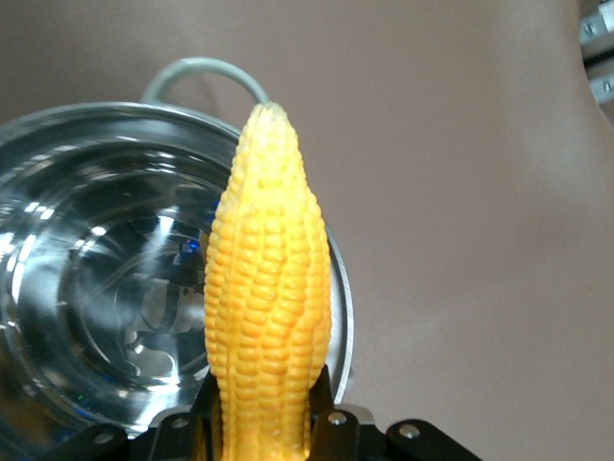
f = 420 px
Any idea how far the corn at <268, 318> is from point <373, 356>? A rough figure will do.
I get 11 in.

How far do you reckon the pot at <69, 329> is from point <459, 228>? A rough figure will do.
Straight line: 13 in.

The corn at <268, 318> closer than 10 in to the lens? True or false?
True.

